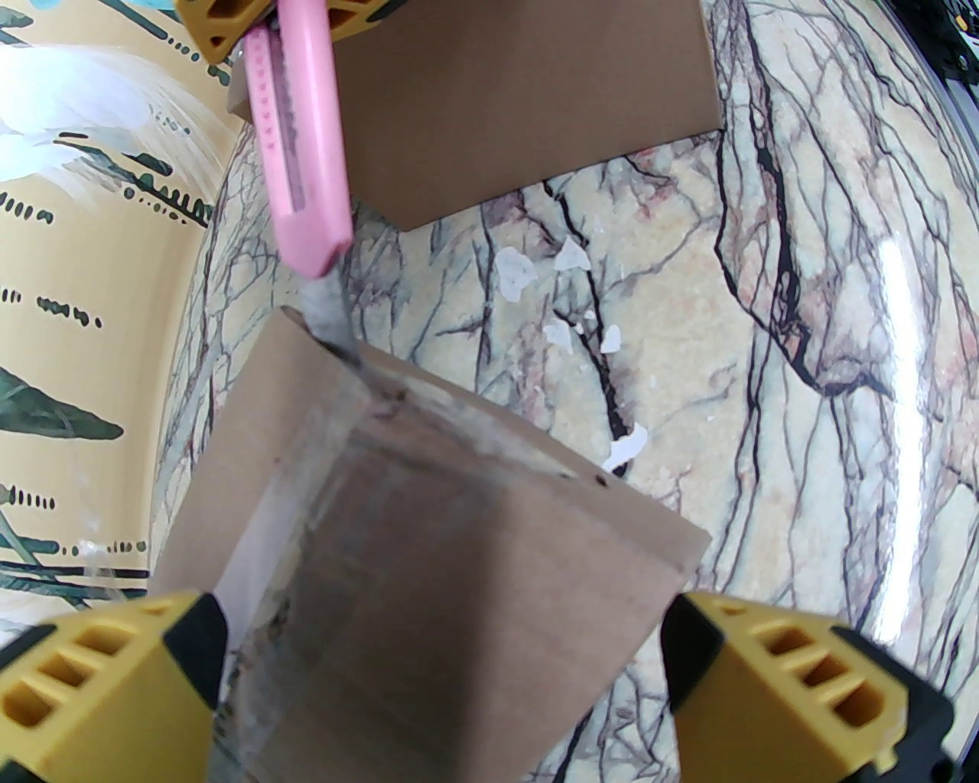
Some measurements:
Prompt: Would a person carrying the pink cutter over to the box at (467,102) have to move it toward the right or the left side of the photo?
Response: right

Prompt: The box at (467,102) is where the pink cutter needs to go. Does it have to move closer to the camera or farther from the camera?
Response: farther

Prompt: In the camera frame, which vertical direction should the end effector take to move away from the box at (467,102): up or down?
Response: down

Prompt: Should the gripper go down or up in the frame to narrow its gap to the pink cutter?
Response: up

